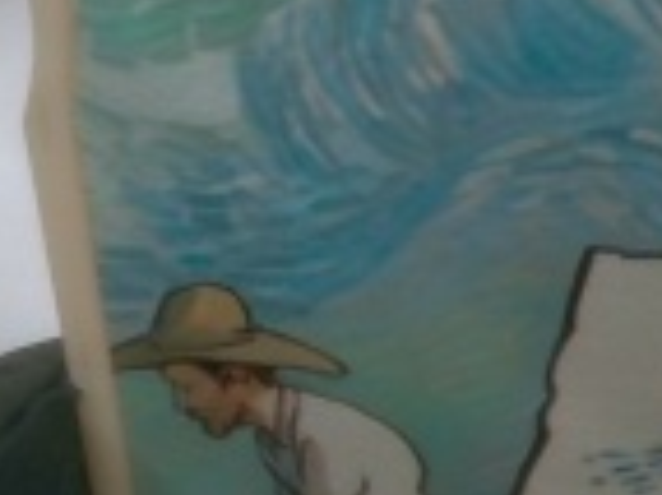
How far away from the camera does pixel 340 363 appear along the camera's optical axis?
0.076m

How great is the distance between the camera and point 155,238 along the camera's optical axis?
73mm

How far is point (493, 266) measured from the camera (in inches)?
2.83

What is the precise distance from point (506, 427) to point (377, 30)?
0.032m

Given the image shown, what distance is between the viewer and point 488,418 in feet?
0.251

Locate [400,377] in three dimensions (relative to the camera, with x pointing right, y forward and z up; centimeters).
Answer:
(0.5, 7.6, -1.0)

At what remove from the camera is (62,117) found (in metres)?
0.071

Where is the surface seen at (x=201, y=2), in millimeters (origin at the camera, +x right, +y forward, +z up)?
(-8, 66, 15)

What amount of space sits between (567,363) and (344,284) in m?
0.018

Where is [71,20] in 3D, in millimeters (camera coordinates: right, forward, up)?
(-16, 68, 14)

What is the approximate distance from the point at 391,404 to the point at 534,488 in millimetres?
14

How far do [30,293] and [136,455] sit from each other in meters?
0.152

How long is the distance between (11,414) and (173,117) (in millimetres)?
26

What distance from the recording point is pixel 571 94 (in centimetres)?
6.6

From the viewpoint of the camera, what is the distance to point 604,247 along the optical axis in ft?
0.231

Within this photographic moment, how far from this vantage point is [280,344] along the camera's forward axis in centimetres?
7.6

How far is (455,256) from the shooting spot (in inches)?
2.82
